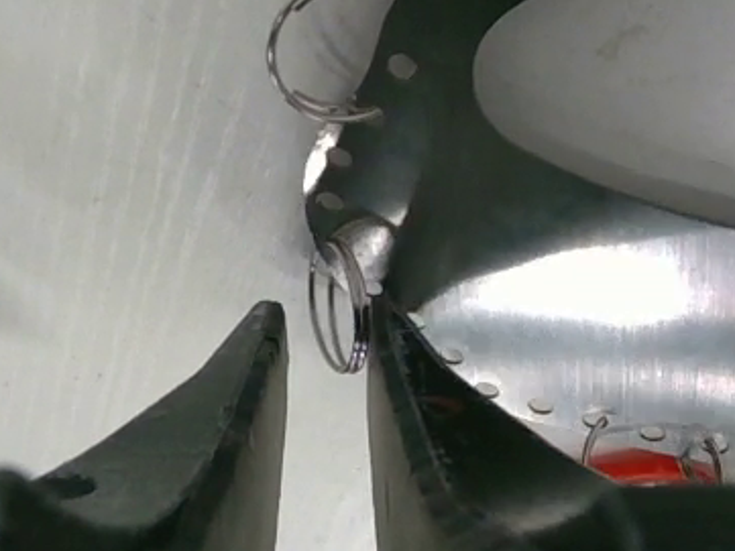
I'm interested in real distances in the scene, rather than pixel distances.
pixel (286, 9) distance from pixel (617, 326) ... 7 cm
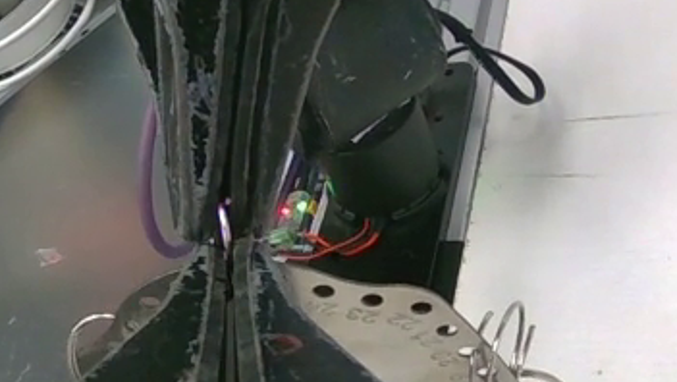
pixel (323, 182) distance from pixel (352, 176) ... 5 cm
